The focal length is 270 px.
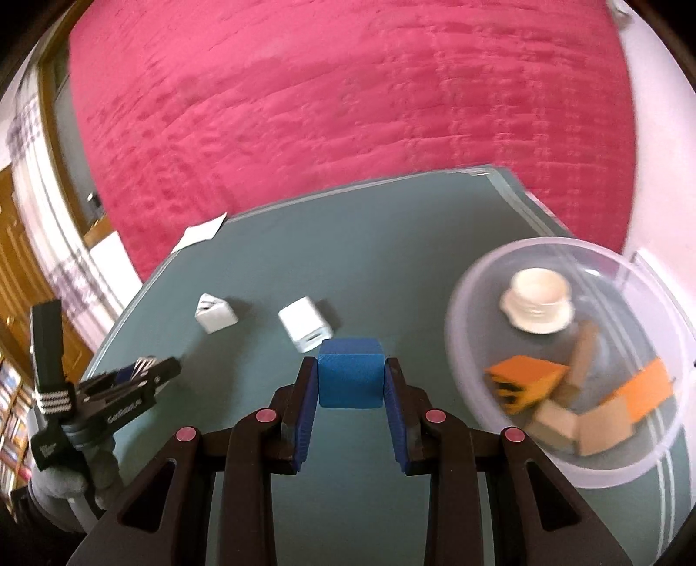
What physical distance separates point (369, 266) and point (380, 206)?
16.0cm

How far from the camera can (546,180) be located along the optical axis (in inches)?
17.55

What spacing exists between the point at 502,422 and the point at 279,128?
2.002 feet

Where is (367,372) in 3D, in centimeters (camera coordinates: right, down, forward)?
(0.8, 3.3, 11.1)

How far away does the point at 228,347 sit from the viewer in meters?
0.258

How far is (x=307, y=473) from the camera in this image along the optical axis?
0.147 meters

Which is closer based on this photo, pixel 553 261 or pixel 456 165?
pixel 553 261

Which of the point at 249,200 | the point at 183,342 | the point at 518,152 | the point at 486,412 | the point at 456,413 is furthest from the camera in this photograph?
the point at 249,200

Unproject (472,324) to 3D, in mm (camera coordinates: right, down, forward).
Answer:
(88, 21, 176)

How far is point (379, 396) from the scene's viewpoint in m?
0.113

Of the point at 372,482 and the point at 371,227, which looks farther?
the point at 371,227

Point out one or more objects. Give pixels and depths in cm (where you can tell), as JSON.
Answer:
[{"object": "blue cube", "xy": [350, 375], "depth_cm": 11.1}, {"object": "clear plastic bowl", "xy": [479, 283]}]

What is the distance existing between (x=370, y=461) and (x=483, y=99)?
0.606 meters

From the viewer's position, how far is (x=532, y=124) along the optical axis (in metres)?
0.383

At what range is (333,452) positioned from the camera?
6.13 inches

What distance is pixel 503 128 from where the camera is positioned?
0.409 meters

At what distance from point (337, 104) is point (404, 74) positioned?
0.150 meters

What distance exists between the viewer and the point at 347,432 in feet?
0.540
